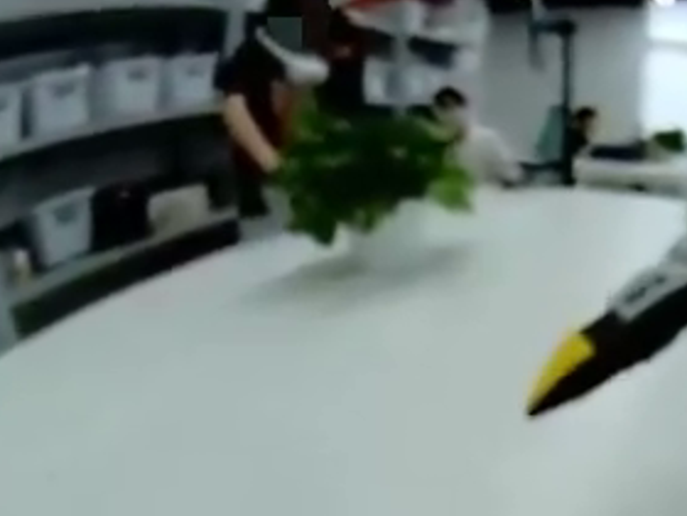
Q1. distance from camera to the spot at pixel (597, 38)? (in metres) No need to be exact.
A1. 4.32 metres.

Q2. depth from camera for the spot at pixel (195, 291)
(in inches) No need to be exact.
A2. 40 inches.

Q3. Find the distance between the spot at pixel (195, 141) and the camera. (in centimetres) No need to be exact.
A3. 291 centimetres.

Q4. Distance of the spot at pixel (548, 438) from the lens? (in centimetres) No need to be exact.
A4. 38 centimetres.

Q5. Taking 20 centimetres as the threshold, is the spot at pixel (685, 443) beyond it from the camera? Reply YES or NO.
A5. YES.

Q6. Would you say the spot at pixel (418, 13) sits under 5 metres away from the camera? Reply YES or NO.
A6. YES.

